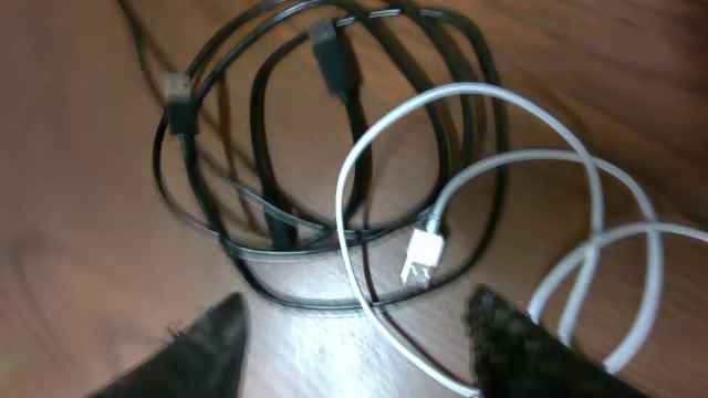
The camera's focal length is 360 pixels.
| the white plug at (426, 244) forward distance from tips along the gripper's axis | 7.2 centimeters |
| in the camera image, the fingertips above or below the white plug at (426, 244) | below |
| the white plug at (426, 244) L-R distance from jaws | right: 3.5 centimeters |
